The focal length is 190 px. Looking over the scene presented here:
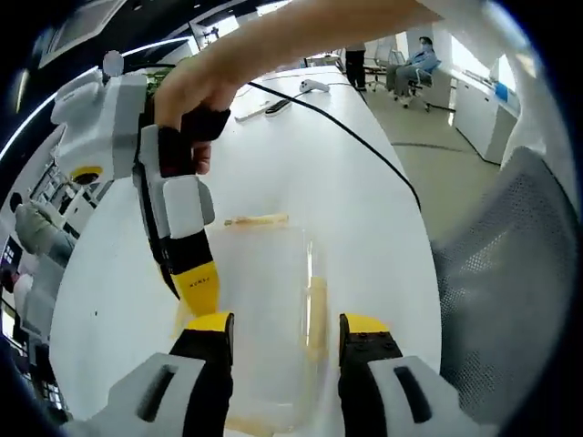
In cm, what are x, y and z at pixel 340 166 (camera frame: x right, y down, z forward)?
(8.5, -9.8, 30.2)

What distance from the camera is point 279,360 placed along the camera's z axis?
0.501 feet

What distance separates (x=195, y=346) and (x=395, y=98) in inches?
138.00

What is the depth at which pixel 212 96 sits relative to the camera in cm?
11.0

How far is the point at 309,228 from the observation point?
0.24 metres

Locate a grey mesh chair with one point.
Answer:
(510,292)

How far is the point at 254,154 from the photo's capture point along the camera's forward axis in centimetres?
38.5

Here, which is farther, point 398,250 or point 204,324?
point 398,250

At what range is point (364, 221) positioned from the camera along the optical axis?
228 millimetres

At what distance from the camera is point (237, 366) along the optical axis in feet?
0.50

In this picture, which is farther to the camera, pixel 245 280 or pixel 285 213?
pixel 285 213

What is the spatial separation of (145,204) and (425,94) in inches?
162.98

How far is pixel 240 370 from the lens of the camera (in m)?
0.15

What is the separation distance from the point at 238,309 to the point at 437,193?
1577 mm

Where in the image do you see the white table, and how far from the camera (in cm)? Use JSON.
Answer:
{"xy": [364, 183], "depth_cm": 26.6}

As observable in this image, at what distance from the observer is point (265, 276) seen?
213mm

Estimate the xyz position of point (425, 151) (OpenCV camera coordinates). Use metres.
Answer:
(1.343, -0.723, 1.432)

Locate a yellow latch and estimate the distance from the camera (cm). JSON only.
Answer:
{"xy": [256, 220], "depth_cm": 26.5}

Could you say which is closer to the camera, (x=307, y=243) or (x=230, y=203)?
(x=307, y=243)

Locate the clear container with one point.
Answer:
(266, 309)

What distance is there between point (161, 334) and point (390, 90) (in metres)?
3.78
